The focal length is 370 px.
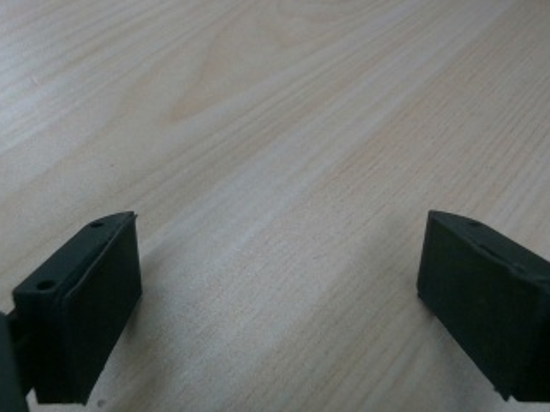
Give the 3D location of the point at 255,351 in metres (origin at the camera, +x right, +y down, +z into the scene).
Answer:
(-0.005, 0.038, 0.096)

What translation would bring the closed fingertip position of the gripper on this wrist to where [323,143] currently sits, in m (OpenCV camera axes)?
(0.015, -0.029, 0.017)

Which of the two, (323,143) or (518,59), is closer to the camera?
(323,143)

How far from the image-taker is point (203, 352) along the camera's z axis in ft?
0.312

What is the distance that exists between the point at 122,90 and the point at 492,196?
5.32 inches

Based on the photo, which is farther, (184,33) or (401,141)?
(184,33)

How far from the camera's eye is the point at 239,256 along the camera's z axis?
0.109m

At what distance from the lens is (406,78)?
0.150 metres

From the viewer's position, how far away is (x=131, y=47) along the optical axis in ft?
0.493

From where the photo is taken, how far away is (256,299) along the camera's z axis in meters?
0.103

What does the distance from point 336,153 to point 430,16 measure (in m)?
0.093

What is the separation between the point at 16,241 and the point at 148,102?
6.5cm

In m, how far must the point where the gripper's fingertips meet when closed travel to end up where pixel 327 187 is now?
0.021

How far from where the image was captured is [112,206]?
11.4 cm

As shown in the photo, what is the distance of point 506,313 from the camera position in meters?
0.068

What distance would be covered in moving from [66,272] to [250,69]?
111 millimetres

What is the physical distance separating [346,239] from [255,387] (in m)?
0.049

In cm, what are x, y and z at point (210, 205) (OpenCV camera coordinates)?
(-2.0, 0.0, 11.6)

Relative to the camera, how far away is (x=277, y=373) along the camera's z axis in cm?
9.4

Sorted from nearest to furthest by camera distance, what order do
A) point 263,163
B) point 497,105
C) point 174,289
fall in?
point 174,289 → point 263,163 → point 497,105

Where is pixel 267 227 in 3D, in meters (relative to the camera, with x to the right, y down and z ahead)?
(-0.003, 0.007, 0.114)

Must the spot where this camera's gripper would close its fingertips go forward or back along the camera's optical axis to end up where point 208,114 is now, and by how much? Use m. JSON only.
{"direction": "forward", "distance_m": 0.021}

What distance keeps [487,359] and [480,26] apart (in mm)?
153

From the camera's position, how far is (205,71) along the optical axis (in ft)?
0.477

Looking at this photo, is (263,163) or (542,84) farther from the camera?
(542,84)

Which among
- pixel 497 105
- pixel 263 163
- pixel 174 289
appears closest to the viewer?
pixel 174 289

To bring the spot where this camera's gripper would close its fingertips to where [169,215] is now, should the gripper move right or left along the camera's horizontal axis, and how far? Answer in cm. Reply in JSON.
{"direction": "left", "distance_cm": 3.5}
